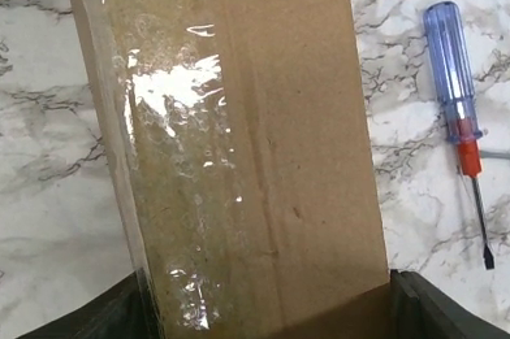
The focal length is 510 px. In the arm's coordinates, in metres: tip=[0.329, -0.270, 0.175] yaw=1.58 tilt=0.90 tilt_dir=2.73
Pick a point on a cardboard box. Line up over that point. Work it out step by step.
Cardboard box: pixel (211, 3)
Spot straight below the gripper: (280, 282)
Gap right in the image ≈ -0.026 m
Gap up in the image ≈ 0.069 m
Image right, in the arm's axes = (cos(yaw), sin(yaw)) = (cos(1.58), sin(1.58)) = (-0.009, 1.000)
Image up, in the arm's axes = (-sin(yaw), cos(yaw)) = (-1.000, -0.009)
Move = gap right * image right + gap up * image up = -0.026 * (-0.009, 1.000) + 0.069 * (-1.000, -0.009) = (-0.069, -0.027) m
Target = tip + move = (0.329, -0.270) + (-0.069, -0.027) = (0.260, -0.297) m
Length of the move = sqrt((-0.069)^2 + (-0.027)^2) = 0.074 m
Lined up before moving (within 0.02 m)? 0.074 >= 0.02, so no
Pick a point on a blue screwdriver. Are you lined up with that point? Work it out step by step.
Blue screwdriver: pixel (442, 17)
Spot straight below the gripper: (280, 282)
Gap right in the image ≈ 0.184 m
Gap up in the image ≈ 0.140 m
Image right, in the arm's axes = (cos(yaw), sin(yaw)) = (cos(1.58), sin(1.58)) = (-0.009, 1.000)
Image up, in the arm's axes = (-sin(yaw), cos(yaw)) = (-1.000, -0.009)
Move = gap right * image right + gap up * image up = 0.184 * (-0.009, 1.000) + 0.140 * (-1.000, -0.009) = (-0.142, 0.183) m
Target = tip + move = (0.329, -0.270) + (-0.142, 0.183) = (0.187, -0.087) m
Length of the move = sqrt((-0.142)^2 + 0.183^2) = 0.232 m
Lined up (within 0.02 m)? 0.232 >= 0.02, so no
